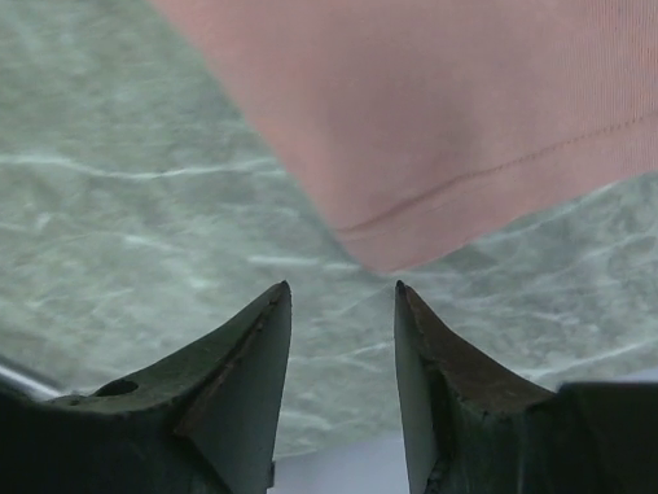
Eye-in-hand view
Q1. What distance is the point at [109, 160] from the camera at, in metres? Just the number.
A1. 0.155

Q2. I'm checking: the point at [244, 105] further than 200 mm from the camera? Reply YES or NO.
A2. NO

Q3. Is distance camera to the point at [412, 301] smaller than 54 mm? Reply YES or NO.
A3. NO

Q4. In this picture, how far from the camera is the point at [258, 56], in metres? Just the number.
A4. 0.130

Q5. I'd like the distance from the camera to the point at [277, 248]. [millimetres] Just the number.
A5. 188

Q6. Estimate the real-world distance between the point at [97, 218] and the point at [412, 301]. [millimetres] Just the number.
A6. 112

